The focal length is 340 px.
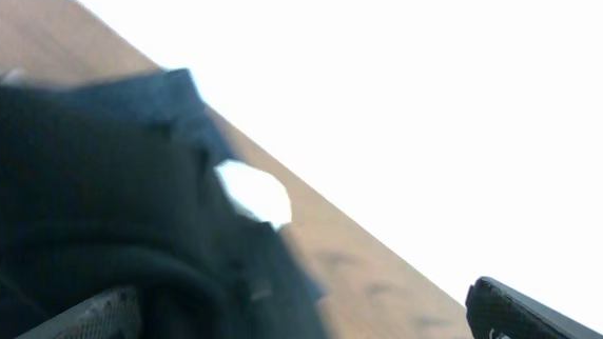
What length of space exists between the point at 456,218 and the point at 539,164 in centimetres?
12.5

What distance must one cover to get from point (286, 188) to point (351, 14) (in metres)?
0.220

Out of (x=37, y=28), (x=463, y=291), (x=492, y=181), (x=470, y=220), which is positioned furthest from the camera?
(x=463, y=291)

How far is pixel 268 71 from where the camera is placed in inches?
15.71

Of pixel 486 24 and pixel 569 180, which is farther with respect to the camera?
pixel 569 180

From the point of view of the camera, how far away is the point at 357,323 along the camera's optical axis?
1.402 ft

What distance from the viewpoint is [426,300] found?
558mm

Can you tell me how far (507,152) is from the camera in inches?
16.64

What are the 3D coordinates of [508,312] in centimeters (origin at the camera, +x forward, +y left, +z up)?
(7.6, -4.7, -3.3)

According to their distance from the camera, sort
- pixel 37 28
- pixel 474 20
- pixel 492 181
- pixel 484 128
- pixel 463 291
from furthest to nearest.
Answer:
pixel 463 291 → pixel 492 181 → pixel 484 128 → pixel 474 20 → pixel 37 28

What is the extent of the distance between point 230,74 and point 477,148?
1.039 ft

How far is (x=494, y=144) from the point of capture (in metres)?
0.419

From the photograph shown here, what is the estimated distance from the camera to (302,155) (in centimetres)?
46.1

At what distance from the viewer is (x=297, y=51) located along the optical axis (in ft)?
1.243

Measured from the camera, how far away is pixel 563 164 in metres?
0.425

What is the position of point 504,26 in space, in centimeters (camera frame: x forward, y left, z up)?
(35.5, -21.3, 15.0)

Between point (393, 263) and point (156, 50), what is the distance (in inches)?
17.64

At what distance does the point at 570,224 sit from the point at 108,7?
25.45 inches

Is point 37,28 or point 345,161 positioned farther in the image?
point 345,161

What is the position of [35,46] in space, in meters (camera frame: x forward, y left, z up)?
(0.302, 0.233, 0.108)

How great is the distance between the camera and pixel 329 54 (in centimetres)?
37.7

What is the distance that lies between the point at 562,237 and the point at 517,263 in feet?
0.243
